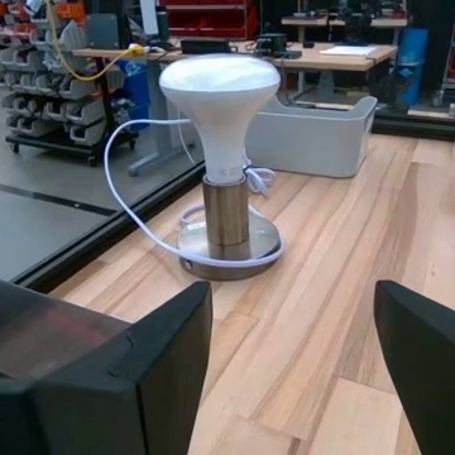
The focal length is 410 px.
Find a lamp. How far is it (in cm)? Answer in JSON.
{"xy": [219, 87], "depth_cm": 29.2}
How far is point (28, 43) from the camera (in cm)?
284.6
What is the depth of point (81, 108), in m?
2.94
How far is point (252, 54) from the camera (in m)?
2.10
